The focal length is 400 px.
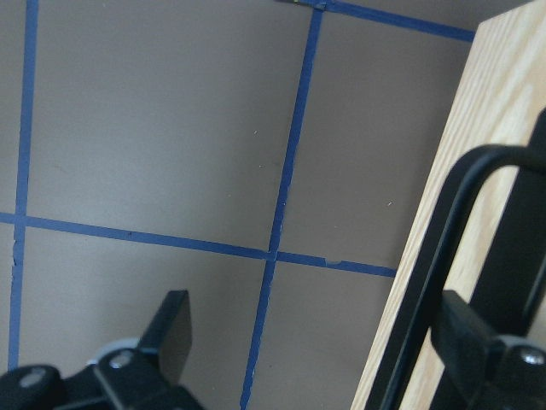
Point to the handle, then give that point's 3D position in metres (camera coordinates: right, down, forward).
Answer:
[435, 257], at (0.050, 0.017, 0.127)

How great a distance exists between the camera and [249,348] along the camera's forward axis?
0.415 meters

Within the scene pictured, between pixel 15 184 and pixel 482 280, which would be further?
pixel 15 184

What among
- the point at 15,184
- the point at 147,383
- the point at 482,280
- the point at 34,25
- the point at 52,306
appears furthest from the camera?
the point at 52,306

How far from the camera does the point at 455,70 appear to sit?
14.55 inches

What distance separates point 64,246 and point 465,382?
14.59 inches

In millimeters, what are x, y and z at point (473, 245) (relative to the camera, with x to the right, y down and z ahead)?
(118, 26, 243)

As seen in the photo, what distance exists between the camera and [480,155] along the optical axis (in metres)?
0.125

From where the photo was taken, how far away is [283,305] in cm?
40.7

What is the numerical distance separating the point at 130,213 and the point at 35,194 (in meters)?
0.088

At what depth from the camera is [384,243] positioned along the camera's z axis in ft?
1.313

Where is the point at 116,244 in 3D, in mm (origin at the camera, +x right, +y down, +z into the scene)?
(-157, 39, 383)

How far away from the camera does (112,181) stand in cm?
37.1

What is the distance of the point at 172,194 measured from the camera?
0.377m

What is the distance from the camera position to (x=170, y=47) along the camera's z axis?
0.350 m

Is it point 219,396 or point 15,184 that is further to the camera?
point 219,396

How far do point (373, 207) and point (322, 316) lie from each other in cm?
12.4
